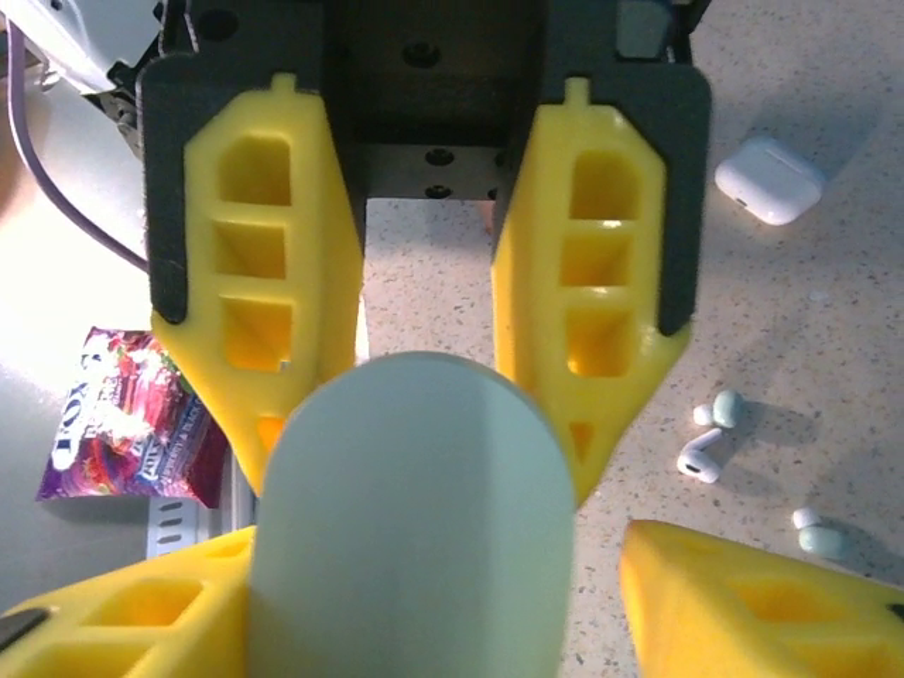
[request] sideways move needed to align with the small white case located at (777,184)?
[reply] 0.195 m to the right, more or less.
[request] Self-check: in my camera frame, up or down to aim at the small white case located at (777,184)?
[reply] Head up to aim at the small white case located at (777,184).
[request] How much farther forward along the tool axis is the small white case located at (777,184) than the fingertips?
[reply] 0.277 m in the pointing direction.
